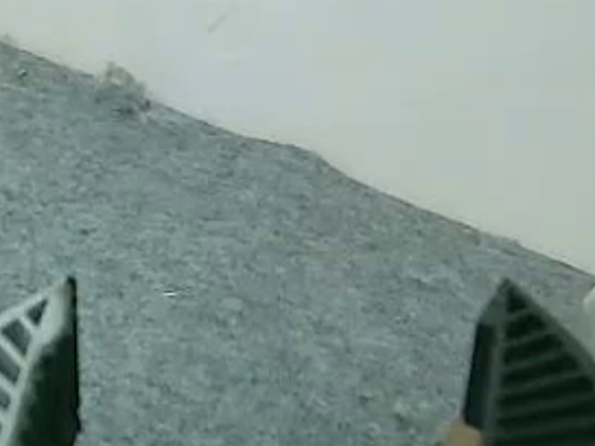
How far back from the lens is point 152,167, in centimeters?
Around 44.8 cm

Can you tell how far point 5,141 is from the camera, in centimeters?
Around 43.1 cm

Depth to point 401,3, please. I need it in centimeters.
Around 45.4 cm

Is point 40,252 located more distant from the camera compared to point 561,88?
No

